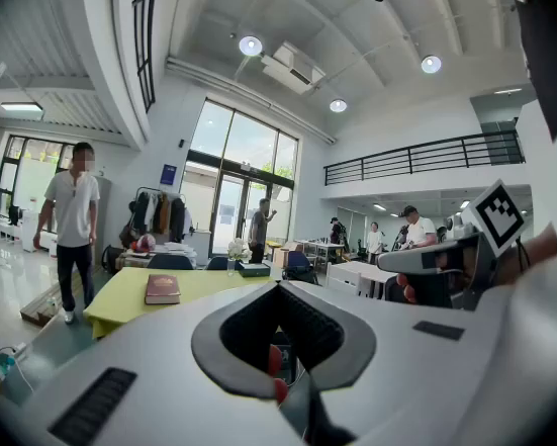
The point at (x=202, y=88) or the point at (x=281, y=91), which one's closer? the point at (x=202, y=88)
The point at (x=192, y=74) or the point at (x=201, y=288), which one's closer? the point at (x=201, y=288)
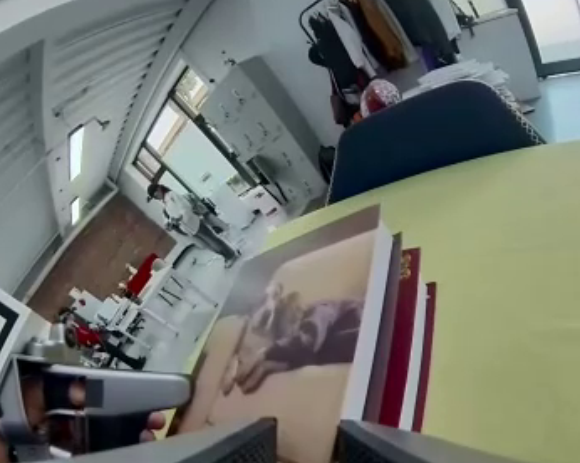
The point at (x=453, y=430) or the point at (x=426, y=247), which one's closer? the point at (x=453, y=430)
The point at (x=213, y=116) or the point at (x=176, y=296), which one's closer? the point at (x=213, y=116)
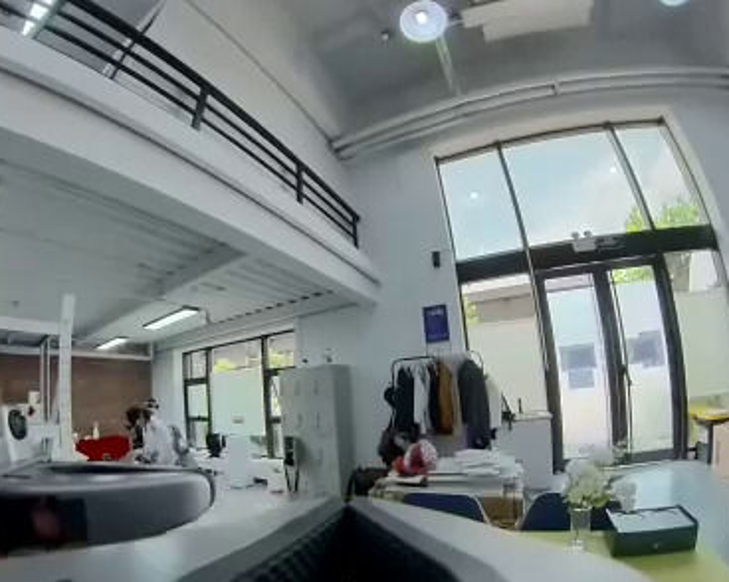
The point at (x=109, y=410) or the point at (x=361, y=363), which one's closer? the point at (x=361, y=363)
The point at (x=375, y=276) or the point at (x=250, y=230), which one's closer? the point at (x=250, y=230)
